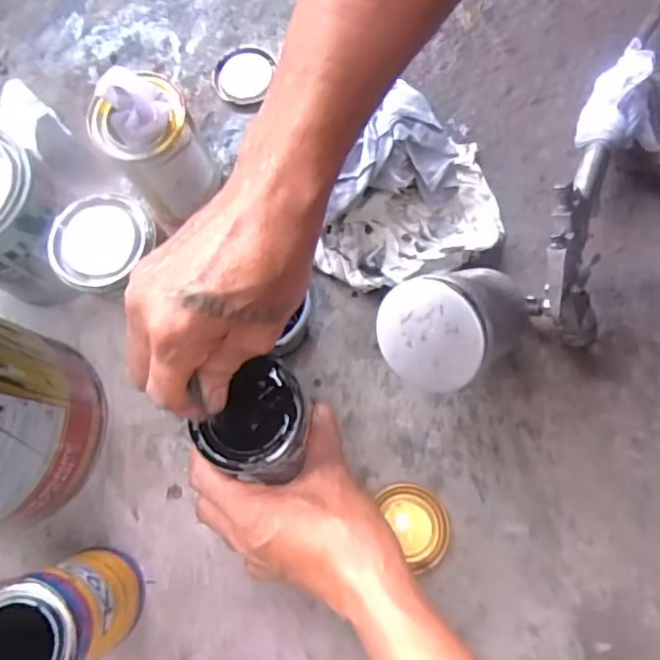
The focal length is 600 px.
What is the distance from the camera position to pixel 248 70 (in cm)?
58.5

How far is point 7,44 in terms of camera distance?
25.12 inches

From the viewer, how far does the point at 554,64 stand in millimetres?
588

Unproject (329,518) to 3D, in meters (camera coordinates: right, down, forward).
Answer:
(0.000, 0.111, 0.360)

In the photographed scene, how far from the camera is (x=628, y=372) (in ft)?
1.660

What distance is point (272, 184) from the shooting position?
28.8 centimetres

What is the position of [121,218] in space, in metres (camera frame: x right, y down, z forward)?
(-0.146, -0.079, 0.425)

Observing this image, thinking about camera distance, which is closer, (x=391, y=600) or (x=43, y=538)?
(x=391, y=600)

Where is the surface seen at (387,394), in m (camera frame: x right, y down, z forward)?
(0.050, 0.055, 0.523)

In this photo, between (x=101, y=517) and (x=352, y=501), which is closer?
(x=352, y=501)

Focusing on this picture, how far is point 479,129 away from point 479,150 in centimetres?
2.4

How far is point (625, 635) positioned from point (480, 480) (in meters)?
0.151

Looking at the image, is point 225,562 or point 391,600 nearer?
point 391,600

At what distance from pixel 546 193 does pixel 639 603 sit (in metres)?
0.346

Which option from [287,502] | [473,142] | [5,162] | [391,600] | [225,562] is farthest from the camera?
[473,142]

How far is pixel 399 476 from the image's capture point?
1.619 ft

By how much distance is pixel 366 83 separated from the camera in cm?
27.6

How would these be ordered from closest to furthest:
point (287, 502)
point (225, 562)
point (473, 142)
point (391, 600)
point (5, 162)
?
point (391, 600) → point (287, 502) → point (5, 162) → point (225, 562) → point (473, 142)

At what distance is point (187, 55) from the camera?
60.9 cm

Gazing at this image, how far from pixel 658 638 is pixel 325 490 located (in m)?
0.289

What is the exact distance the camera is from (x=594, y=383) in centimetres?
50.2

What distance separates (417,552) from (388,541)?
0.422ft

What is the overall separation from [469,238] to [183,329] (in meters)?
0.312
